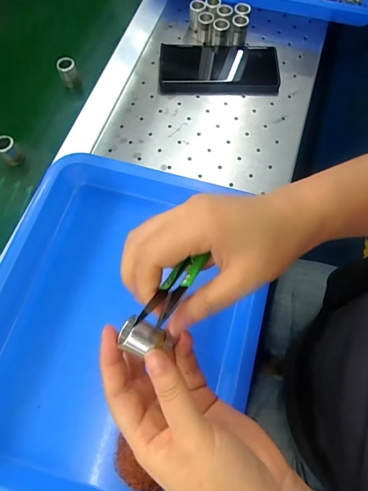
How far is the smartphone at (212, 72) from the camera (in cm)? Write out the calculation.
Opposite edges: (159, 69), (279, 70)
Actual span across the view ≈ 16.6 cm
Span in the image = √((279 - 159)² + (70 - 69)²) = 120 px
Focal length ≈ 330 px
Depth = focal length · actual span / span in the image = 330 · 16.6 / 120 = 45.7 cm
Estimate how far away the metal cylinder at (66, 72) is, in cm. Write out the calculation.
Opposite edges: (61, 57), (75, 88)
Actual span across the view ≈ 4.7 cm
Span in the image = √((75 - 61)² + (88 - 57)²) = 34 px
Depth = focal length · actual span / span in the image = 330 · 4.7 / 34 = 45.6 cm
